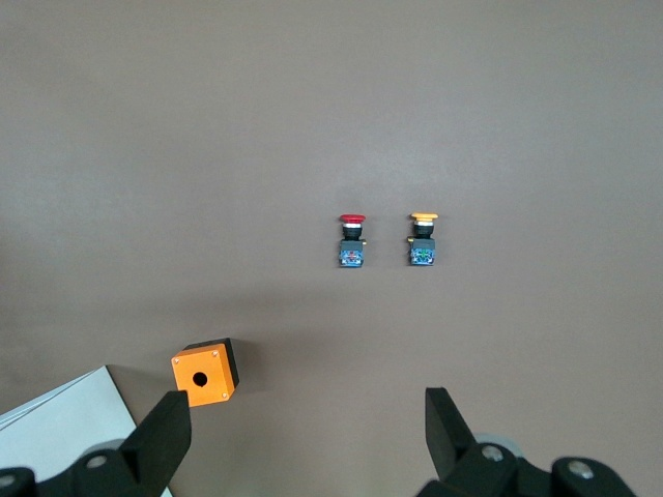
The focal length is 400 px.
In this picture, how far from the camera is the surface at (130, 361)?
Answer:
Depth: 25.5 inches.
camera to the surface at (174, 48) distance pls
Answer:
That's 23.7 inches.
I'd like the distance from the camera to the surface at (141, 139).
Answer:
About 24.3 inches.
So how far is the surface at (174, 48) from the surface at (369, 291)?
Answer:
Around 18.7 inches.
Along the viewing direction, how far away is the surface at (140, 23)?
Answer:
Approximately 23.6 inches.
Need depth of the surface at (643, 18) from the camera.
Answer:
About 22.9 inches from the camera.
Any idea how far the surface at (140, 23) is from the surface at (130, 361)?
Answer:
approx 20.8 inches
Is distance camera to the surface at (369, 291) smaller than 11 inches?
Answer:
Nope.
